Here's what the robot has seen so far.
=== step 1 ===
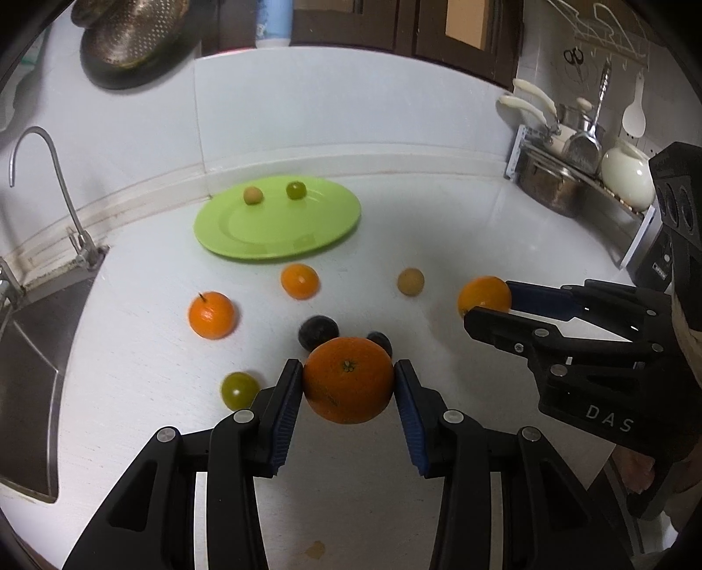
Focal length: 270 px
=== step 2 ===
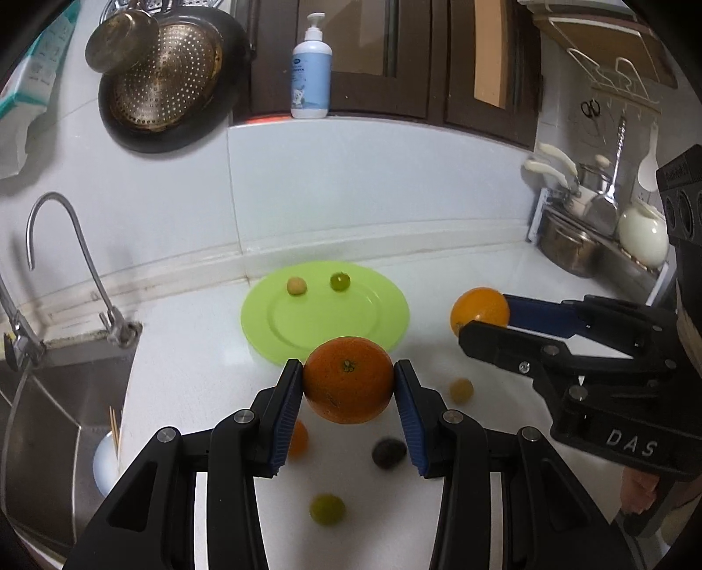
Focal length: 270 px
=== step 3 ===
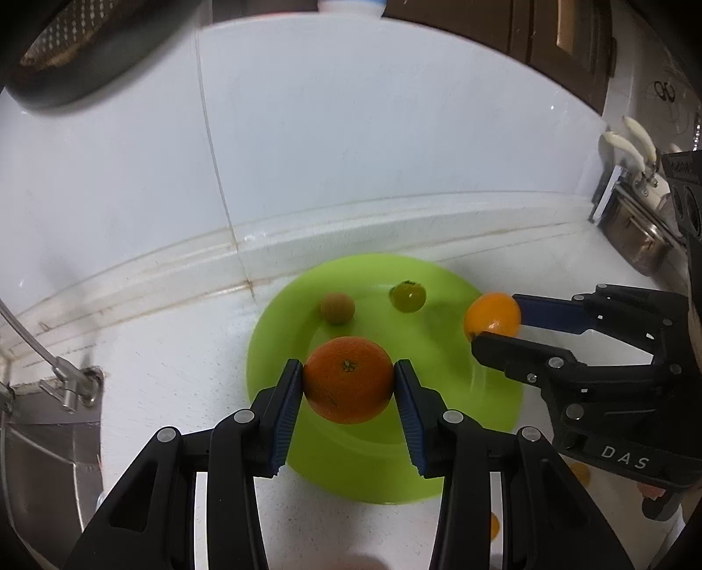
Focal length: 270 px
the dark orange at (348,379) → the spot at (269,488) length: 12.1 cm.
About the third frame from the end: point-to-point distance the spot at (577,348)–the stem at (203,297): 23.4 cm.
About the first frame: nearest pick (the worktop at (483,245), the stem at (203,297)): The stem.
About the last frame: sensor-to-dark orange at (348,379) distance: 9.6 cm.
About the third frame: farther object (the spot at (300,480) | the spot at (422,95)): The spot at (422,95).
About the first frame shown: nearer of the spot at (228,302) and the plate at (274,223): The spot at (228,302).
